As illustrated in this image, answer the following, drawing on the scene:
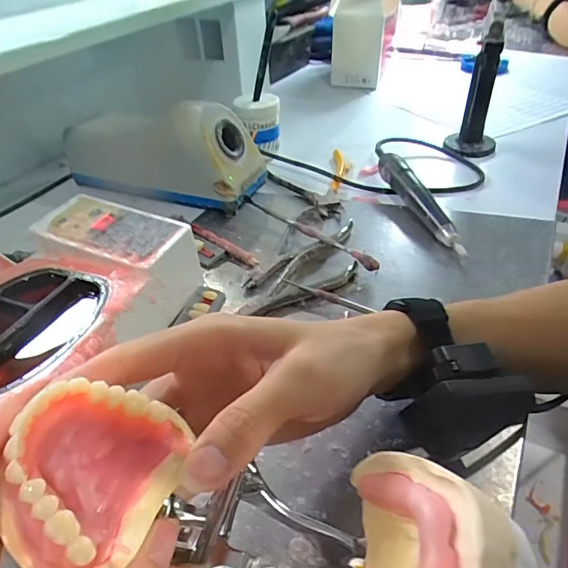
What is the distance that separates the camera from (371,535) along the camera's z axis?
0.578ft

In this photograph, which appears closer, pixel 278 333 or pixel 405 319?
pixel 278 333

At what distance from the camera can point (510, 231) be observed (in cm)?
44.3

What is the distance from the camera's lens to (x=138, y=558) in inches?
5.98

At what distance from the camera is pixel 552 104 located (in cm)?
70.8

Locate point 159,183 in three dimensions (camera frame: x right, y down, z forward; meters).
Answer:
(-0.134, -0.108, 0.504)

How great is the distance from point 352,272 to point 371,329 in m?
0.165

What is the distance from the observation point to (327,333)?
0.213 meters

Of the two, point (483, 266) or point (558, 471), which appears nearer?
point (483, 266)

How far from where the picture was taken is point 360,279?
0.391 meters

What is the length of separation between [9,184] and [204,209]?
26.2 centimetres

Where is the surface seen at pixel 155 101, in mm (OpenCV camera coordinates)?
(-224, -318, 815)

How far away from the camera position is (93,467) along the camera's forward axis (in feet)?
0.533

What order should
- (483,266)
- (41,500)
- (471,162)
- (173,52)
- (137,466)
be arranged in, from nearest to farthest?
1. (41,500)
2. (137,466)
3. (483,266)
4. (471,162)
5. (173,52)

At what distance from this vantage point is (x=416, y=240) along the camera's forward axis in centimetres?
42.6

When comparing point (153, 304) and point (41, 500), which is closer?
point (41, 500)

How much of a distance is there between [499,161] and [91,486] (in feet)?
1.855

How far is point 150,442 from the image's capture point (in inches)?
6.74

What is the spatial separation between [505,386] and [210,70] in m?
0.669

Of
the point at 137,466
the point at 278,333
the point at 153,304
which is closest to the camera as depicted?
the point at 137,466

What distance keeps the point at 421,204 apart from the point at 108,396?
0.364 m

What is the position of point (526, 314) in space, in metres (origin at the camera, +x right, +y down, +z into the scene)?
(0.142, 0.018, 0.274)

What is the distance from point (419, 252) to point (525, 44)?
93.4 cm
